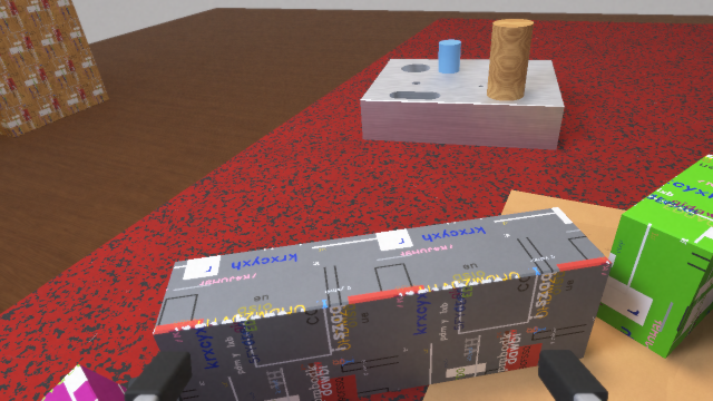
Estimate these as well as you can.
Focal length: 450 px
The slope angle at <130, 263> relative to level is 0°.
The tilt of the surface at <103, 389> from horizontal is 69°.
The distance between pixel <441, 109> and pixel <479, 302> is 249 mm.
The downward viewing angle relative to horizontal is 32°.
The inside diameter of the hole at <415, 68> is 31 mm.
